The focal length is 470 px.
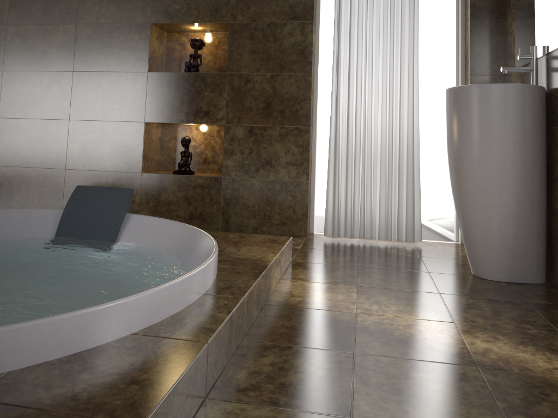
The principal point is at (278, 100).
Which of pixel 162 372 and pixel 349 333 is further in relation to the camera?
pixel 349 333

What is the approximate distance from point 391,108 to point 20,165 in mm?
2693

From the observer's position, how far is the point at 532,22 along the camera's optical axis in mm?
2426

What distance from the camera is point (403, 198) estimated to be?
295cm

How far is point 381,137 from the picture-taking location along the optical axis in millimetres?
2985

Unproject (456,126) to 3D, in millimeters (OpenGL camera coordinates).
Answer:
(850, -123, -2250)

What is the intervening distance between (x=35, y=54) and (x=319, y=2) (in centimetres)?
215

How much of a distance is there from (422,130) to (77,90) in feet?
8.97

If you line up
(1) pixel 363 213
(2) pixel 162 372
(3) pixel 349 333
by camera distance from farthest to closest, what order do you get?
1. (1) pixel 363 213
2. (3) pixel 349 333
3. (2) pixel 162 372

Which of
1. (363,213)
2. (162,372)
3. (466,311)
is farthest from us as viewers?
(363,213)

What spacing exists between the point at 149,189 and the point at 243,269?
171 centimetres

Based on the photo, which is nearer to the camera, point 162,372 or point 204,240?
point 162,372

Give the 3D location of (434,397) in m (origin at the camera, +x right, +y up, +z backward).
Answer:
(0.37, -0.71, -1.13)

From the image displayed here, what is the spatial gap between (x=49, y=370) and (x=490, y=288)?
1791 millimetres

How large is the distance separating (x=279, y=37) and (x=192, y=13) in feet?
2.15

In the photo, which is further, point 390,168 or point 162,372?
point 390,168

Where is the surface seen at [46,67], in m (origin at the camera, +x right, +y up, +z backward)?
(-1.73, 0.25, -3.51)

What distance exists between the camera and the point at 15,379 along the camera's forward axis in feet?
2.97

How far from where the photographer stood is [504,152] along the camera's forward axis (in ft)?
6.89

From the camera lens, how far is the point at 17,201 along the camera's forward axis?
3.44 meters

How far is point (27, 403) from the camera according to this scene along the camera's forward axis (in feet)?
2.71

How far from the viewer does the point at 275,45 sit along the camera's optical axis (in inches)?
126

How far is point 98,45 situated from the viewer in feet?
11.3
